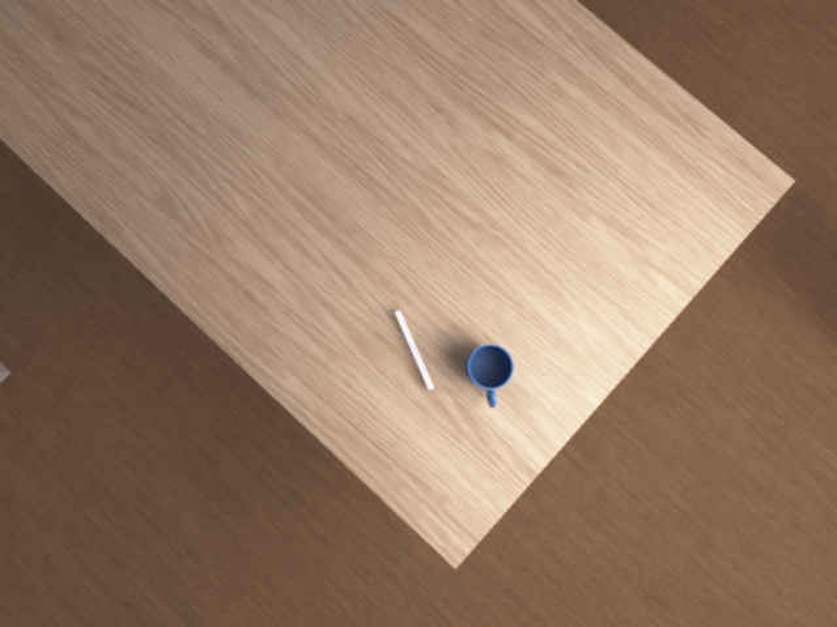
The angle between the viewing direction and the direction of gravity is 6 degrees.
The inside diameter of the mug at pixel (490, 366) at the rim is 6.6cm.
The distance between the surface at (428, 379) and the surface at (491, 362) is 11.0cm.
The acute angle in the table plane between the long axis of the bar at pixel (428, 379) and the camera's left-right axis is 66 degrees.
